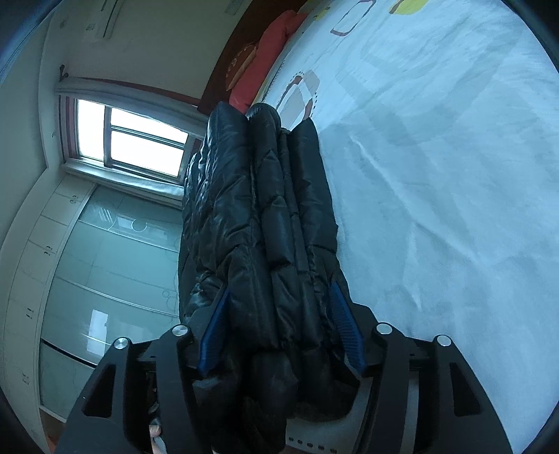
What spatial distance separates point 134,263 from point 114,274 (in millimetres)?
256

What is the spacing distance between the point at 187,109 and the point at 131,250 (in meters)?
1.482

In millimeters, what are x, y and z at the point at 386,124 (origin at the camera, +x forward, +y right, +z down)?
(134, 79, -83)

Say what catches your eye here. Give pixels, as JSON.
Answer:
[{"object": "window", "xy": [129, 140]}]

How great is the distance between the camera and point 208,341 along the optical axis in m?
0.077

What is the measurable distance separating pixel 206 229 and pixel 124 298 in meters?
2.100

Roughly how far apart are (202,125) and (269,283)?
178.6cm

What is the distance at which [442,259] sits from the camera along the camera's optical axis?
0.277 ft

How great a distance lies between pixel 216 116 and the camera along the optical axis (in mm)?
191

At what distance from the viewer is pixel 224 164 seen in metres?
0.158

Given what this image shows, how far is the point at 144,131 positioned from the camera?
165.6 centimetres

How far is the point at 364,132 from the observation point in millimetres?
154

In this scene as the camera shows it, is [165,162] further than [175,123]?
Yes

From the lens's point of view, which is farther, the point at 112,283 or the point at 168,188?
the point at 168,188

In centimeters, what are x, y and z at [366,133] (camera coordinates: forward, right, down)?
(15.2, 6.8, -8.1)

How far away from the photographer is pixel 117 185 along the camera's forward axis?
1.829 meters

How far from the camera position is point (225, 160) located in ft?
0.524

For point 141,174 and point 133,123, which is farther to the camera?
point 141,174
